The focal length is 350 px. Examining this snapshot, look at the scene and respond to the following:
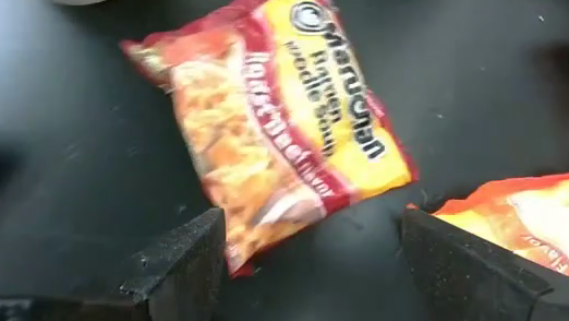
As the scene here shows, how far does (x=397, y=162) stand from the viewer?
0.627 feet

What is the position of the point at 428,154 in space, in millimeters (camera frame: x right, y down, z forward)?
(86, -4, 210)

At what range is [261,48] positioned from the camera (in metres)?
0.18

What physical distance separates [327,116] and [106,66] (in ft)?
0.47

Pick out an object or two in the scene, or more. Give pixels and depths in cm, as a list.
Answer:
- red-pink Maruchan packet (270,126): 17.1 cm

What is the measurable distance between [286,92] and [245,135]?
0.03m

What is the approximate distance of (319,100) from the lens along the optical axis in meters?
0.18

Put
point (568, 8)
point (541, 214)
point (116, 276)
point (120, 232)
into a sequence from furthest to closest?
1. point (568, 8)
2. point (120, 232)
3. point (541, 214)
4. point (116, 276)

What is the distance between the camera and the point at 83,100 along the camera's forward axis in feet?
0.70

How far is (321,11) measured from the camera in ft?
0.61

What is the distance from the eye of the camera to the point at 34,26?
22.3 cm

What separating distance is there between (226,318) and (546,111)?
22.6 centimetres

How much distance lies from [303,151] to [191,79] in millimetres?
65

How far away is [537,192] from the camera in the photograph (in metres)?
0.19

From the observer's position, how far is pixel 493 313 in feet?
0.22

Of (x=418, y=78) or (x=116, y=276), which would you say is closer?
(x=116, y=276)

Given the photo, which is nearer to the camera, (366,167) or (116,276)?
(116,276)

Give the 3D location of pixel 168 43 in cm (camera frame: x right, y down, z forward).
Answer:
(-6.0, -6.0, 18.1)
